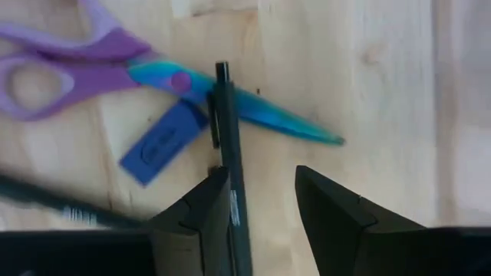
[request] If this photo were rotated a quarter turn counterclockwise, would the black pen at (228, 146) end up above or below the purple-handled scissors at (93, 61)?
[reply] above
[request] If the aim is to nudge the purple-handled scissors at (93, 61) so it ends up nearer the black pen at (228, 146), should the gripper contact the purple-handled scissors at (93, 61) on its left or right side from the camera's perspective?
[reply] left
